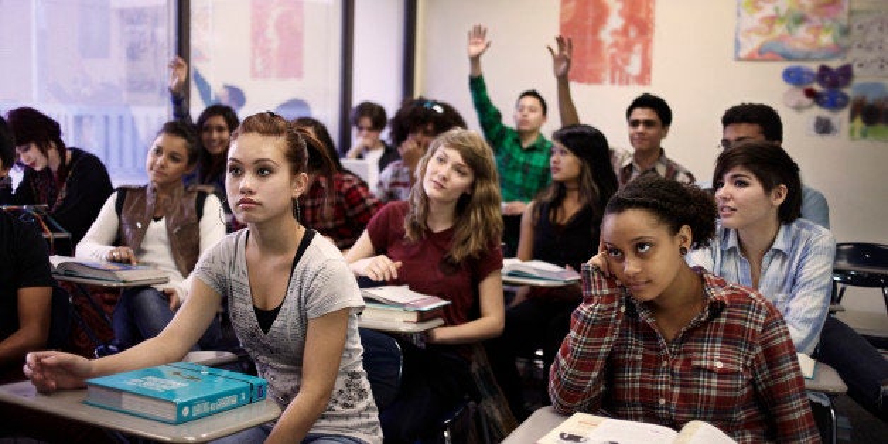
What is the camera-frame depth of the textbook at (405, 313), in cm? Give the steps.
Edges: (361, 312), (443, 313)
True size across the line of sight ≈ 24.5 cm
Size in the image = √((443 - 361)² + (313 - 312)²) = 82 px
Focal length ≈ 960 px
Distance from the camera = focal length × true size / size in the image = 960 × 24.5 / 82 = 286.8 cm
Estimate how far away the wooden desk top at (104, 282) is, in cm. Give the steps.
Edges: (55, 279), (168, 282)
True size across the line of sight ≈ 38.1 cm
Size in the image = √((168 - 55)² + (282 - 279)²) = 113 px
Distance from the camera = focal length × true size / size in the image = 960 × 38.1 / 113 = 323.7 cm
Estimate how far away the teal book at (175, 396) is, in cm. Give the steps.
Edges: (100, 407), (261, 378)
True size across the line of sight ≈ 30.2 cm
Size in the image = √((261 - 100)² + (407 - 378)²) = 164 px
Distance from the camera = focal length × true size / size in the image = 960 × 30.2 / 164 = 176.8 cm
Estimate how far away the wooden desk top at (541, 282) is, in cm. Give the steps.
Edges: (502, 280), (577, 282)
True size across the line of sight ≈ 28.9 cm
Size in the image = √((577 - 502)² + (282 - 280)²) = 75 px
Distance from the camera = focal length × true size / size in the image = 960 × 28.9 / 75 = 369.9 cm
